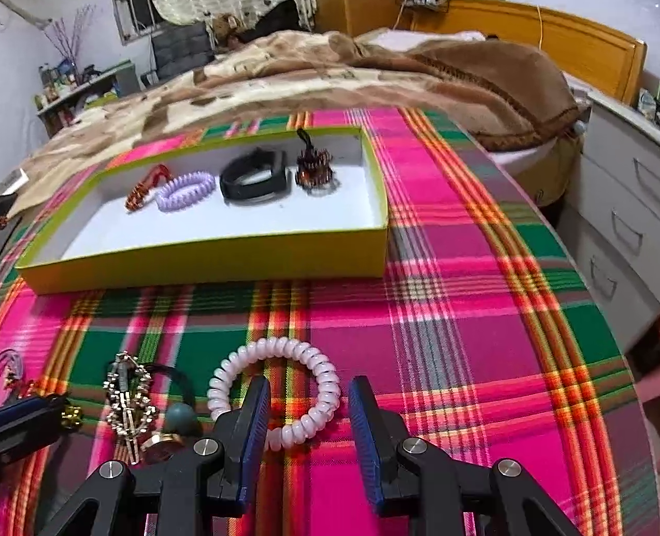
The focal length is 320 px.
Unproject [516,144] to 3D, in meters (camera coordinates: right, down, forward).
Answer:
(0.381, -0.263, 0.538)

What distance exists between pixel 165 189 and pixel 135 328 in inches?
5.87

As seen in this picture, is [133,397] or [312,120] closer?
[133,397]

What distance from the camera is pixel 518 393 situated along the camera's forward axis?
0.387 ft

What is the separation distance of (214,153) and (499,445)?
29.9cm

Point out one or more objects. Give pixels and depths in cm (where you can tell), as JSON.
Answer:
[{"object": "yellow box", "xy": [205, 262], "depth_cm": 16.3}, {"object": "white coil bracelet", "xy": [275, 388]}]

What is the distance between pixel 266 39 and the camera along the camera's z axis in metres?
1.164

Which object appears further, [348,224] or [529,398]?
[348,224]

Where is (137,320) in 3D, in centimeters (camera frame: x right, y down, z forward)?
(-11.2, 2.8, 16.0)

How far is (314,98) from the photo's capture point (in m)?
0.636

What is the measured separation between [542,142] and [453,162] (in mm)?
471

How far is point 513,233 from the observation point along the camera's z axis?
0.195 meters

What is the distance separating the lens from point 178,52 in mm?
1815

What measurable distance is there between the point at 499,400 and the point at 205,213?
8.84 inches

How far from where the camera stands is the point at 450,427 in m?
0.111

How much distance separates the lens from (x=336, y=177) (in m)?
0.250

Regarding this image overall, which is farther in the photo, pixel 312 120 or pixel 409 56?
pixel 409 56

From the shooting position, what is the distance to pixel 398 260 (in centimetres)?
18.1
